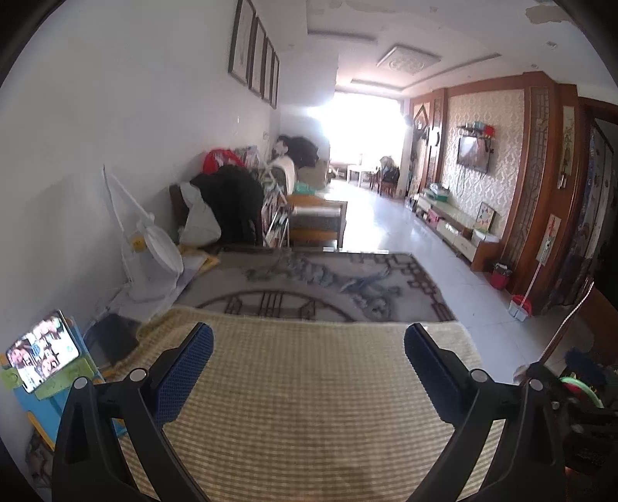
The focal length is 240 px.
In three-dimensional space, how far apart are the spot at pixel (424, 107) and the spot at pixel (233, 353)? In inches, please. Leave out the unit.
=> 201.5
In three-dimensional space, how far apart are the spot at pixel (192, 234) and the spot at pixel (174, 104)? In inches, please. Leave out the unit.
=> 20.1
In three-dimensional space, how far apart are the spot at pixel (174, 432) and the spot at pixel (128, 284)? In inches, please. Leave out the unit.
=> 16.8
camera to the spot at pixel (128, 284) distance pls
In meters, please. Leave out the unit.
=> 0.502
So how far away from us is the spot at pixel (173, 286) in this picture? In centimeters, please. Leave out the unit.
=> 53.4
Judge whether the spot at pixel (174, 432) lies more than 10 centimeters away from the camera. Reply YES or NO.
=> YES
